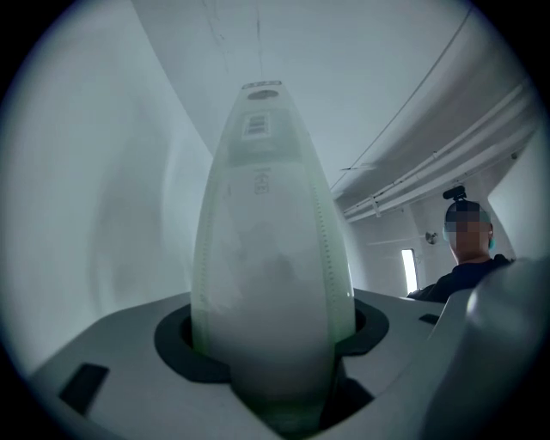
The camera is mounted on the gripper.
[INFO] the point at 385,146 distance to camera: 1008mm
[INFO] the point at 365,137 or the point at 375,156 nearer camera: the point at 365,137
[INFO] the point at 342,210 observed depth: 2347mm
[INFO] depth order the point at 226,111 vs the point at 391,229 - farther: the point at 391,229
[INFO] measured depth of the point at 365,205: 1787mm
